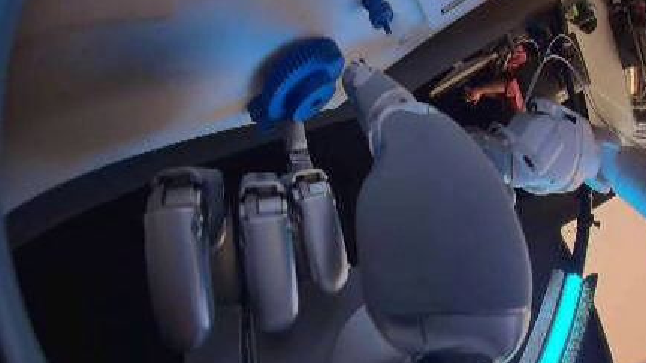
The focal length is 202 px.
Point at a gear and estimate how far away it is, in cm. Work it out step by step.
Position in the image: (304, 81)
Edge pixels: (264, 131), (333, 38)
Apparent size = sqrt((333 - 264)^2 + (131 - 38)^2) = 116 px
Actual size: about 7.3 cm
Depth = focal length * actual size / apparent size = 202 * 7.3 / 116 = 12.7 cm
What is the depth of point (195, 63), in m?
0.072
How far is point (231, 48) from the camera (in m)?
0.080
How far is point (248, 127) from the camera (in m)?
0.207
